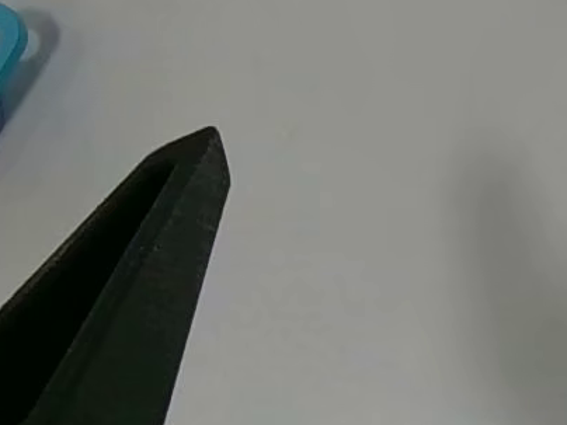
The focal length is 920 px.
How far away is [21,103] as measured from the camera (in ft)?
0.852

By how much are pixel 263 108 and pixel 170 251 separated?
0.122m

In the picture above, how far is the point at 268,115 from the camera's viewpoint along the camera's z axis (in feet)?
0.757

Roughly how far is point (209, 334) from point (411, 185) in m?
0.058

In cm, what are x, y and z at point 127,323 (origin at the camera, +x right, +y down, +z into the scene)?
(-1.5, 1.1, 10.1)

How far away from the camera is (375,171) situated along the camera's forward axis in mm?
216

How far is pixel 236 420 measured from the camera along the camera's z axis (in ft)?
0.708

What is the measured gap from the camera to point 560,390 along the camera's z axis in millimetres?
188

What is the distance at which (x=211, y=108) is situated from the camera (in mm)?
237

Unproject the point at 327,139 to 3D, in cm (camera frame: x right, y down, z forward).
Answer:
(1.1, -1.8, 22.3)

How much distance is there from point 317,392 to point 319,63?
0.079 m

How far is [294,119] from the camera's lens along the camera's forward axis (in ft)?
0.747

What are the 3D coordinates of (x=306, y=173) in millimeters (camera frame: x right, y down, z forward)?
(6, -9, 223)

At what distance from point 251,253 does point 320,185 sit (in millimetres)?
23

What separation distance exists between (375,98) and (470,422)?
0.079 meters

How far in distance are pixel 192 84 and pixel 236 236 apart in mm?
42

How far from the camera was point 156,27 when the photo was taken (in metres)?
0.249

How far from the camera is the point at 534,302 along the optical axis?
0.195 meters
